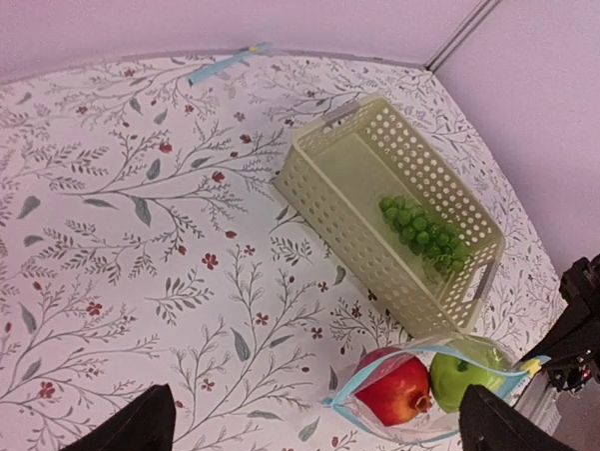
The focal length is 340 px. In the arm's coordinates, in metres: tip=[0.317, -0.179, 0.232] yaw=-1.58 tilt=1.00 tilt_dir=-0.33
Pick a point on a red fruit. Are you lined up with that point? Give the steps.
Red fruit: at (397, 395)
Spot straight below the gripper: (205, 397)
Offset right in the image ≈ 0.139 m
Offset up in the image ≈ 0.004 m
Image right, in the arm's axes = (cos(yaw), sin(yaw)) = (cos(-1.58), sin(-1.58)) = (-0.009, -1.000)
Image up, in the arm's axes = (-sin(yaw), cos(yaw)) = (1.000, -0.009)
Move = offset right × image right + offset up × image up = 0.139 × (-0.009, -1.000) + 0.004 × (1.000, -0.009) = (0.003, -0.139) m
Target = tip + move = (0.317, -0.179) + (0.003, -0.139) = (0.320, -0.318) m
Distance to move = √(0.003² + (-0.139)²) = 0.139 m
Lined up (within 0.02 m)? 0.139 ≥ 0.02, so no
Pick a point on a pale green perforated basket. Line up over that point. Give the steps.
Pale green perforated basket: at (357, 155)
Spot straight below the gripper: (205, 397)
Offset right in the image ≈ 0.181 m
Offset up in the image ≈ 0.344 m
Image right, in the arm's axes = (cos(yaw), sin(yaw)) = (cos(-1.58), sin(-1.58)) = (-0.009, -1.000)
Image up, in the arm's axes = (-sin(yaw), cos(yaw)) = (1.000, -0.009)
Move = offset right × image right + offset up × image up = 0.181 × (-0.009, -1.000) + 0.344 × (1.000, -0.009) = (0.342, -0.184) m
Target = tip + move = (0.317, -0.179) + (0.342, -0.184) = (0.659, -0.363) m
Distance to move = √(0.342² + (-0.184)²) = 0.388 m
Lined up to begin with (within 0.02 m)? 0.388 ≥ 0.02, so no
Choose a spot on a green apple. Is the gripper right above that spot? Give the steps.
Green apple: at (453, 374)
Spot straight below the gripper: (205, 397)
Offset right in the image ≈ 0.172 m
Offset up in the image ≈ 0.018 m
Image right, in the arm's axes = (cos(yaw), sin(yaw)) = (cos(-1.58), sin(-1.58)) = (-0.009, -1.000)
Image up, in the arm's axes = (-sin(yaw), cos(yaw)) = (1.000, -0.009)
Move = offset right × image right + offset up × image up = 0.172 × (-0.009, -1.000) + 0.018 × (1.000, -0.009) = (0.016, -0.172) m
Target = tip + move = (0.317, -0.179) + (0.016, -0.172) = (0.333, -0.351) m
Distance to move = √(0.016² + (-0.172)²) = 0.173 m
Lined up (within 0.02 m)? 0.173 ≥ 0.02, so no
